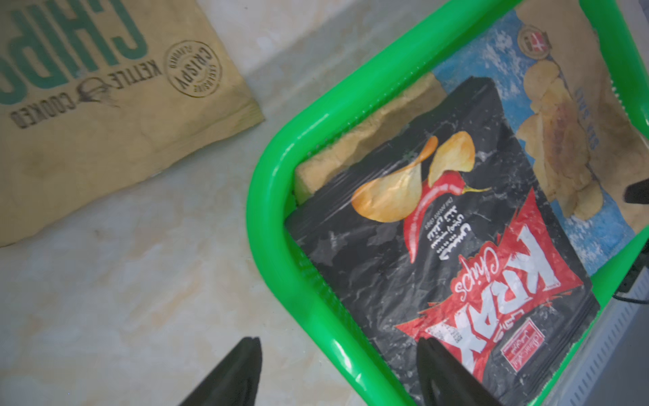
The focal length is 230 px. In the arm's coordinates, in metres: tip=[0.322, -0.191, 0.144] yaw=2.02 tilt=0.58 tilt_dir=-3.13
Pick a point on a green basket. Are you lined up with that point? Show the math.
Green basket: at (298, 286)
Going straight down, the gripper lands at: (314, 310)
Error right in the image ~ -0.008 m
Error up in the image ~ 0.013 m
Image right, in the arm's axes = (cos(yaw), sin(yaw)) = (cos(2.02), sin(2.02)) = (-0.434, 0.901)
Image up, in the arm's axes = (-sin(yaw), cos(yaw)) = (-0.901, -0.434)
Move = error right * image right + error up * image up = -0.008 * (-0.434, 0.901) + 0.013 * (-0.901, -0.434) = (-0.008, -0.013) m
Target = tip + move = (0.322, -0.191) + (-0.008, -0.013) = (0.314, -0.204) m
Distance to move = sqrt((-0.008)**2 + (-0.013)**2) = 0.015 m
Lined up (within 0.02 m)? 0.015 < 0.02, so yes
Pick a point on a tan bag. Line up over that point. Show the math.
Tan bag: at (120, 78)
Going straight down, the gripper lands at: (314, 310)
Error right in the image ~ -0.139 m
Error up in the image ~ 0.156 m
Image right, in the arm's axes = (cos(yaw), sin(yaw)) = (cos(2.02), sin(2.02)) = (-0.434, 0.901)
Image up, in the arm's axes = (-sin(yaw), cos(yaw)) = (-0.901, -0.434)
Move = error right * image right + error up * image up = -0.139 * (-0.434, 0.901) + 0.156 * (-0.901, -0.434) = (-0.080, -0.193) m
Target = tip + move = (0.322, -0.191) + (-0.080, -0.193) = (0.242, -0.384) m
Distance to move = sqrt((-0.080)**2 + (-0.193)**2) = 0.209 m
Lined up before moving (within 0.02 m)? 0.209 >= 0.02, so no
